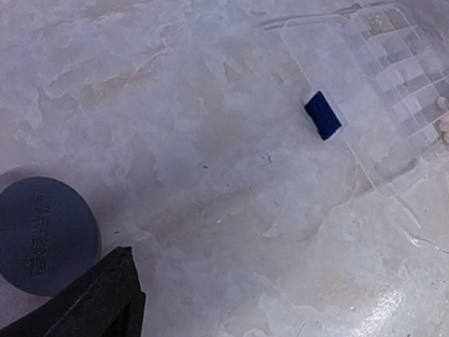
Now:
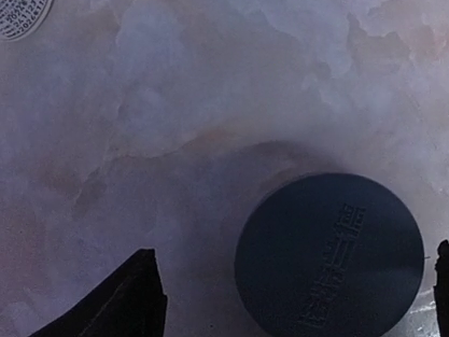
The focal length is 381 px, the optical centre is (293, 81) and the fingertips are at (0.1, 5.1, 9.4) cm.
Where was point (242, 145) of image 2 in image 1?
out of view
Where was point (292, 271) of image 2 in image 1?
[18, 242]
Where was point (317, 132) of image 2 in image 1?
[27, 164]
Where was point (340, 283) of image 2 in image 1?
[47, 245]
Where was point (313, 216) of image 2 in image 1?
[22, 205]
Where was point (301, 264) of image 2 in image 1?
[22, 236]
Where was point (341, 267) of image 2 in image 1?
[45, 234]
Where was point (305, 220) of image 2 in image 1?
[18, 208]
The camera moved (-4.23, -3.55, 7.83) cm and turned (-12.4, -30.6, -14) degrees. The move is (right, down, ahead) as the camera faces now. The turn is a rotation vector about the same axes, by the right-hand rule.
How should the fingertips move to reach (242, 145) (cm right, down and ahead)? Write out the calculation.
Match in image 1: out of view, so can't triangulate
Depth ≈ 11.6 cm
Right of the camera = (x - centre x) × depth / focal length = (242 - 293) × 11.6 / 381 = -1.6 cm
Down from the camera = (y - centre y) × depth / focal length = (145 - 81) × 11.6 / 381 = 1.9 cm
From the fingertips = (right, down, depth) - fingertips = (-1.6, 1.9, 11.6) - (0.1, 5.1, 9.4) = (-1.7, -3.2, 2.2) cm
Between the fingers? no
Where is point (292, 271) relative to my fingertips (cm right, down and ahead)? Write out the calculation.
Match in image 1: (18, 242)
Lens distortion: significant, but it mostly cancels in the depth
Without the rotation = (18, 242) rotated by (12.4, 30.6, 14) degrees = (249, 97)
Parallax in y = 97 - 271 = -174 px
Pixels from centre = 97 - 81 = 16 px
Depth = (focal length × move down - pixels from centre × move ahead) / parallax = (381 × (-3.55) - 16 × 7.83) / (-174) = (-1352.55 - 125.28) / (-174) = -1477.83 / (-174) = 8.5 cm
Right of the camera ≈ 0.0 cm
Down from the camera ≈ 4.6 cm
From the fingertips = (right, down, depth) - fingertips = (0.0, 4.6, 8.5) - (0.1, 5.1, 9.4) = (-0.1, -0.5, -0.9) cm
Between the fingers? yes
